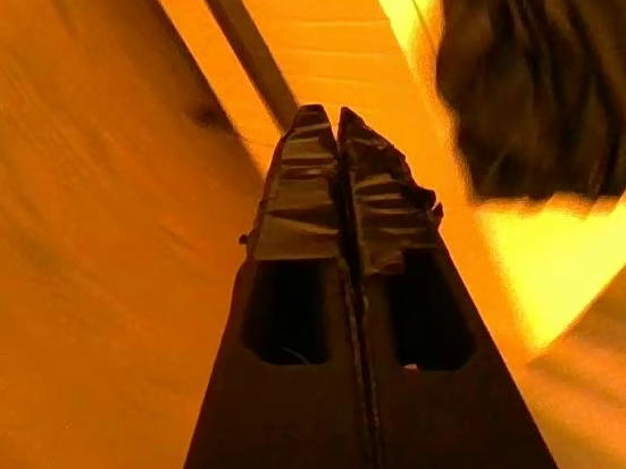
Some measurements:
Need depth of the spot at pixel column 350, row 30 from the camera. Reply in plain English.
Approximately 41.0 cm.
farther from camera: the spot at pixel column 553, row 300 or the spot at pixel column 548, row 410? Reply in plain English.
The spot at pixel column 548, row 410 is further away.
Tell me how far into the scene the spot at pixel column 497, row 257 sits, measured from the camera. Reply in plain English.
Close to 46.1 cm.
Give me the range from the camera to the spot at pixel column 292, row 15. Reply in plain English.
About 44.0 cm from the camera.
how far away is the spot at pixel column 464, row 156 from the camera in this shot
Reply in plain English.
The depth is 42.6 cm.
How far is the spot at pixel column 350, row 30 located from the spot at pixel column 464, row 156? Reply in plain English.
~9.7 cm
